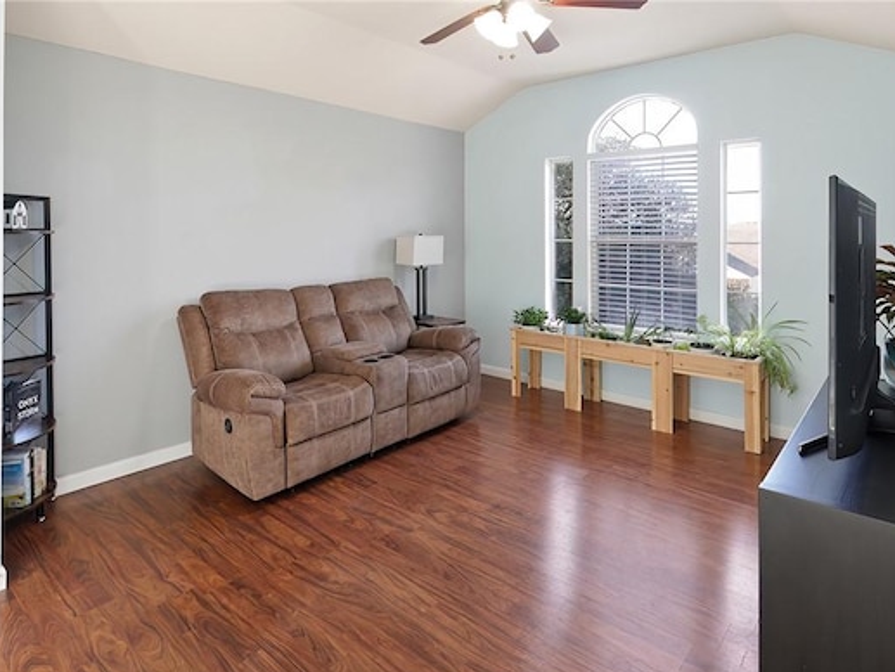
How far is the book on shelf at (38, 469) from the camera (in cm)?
317.6
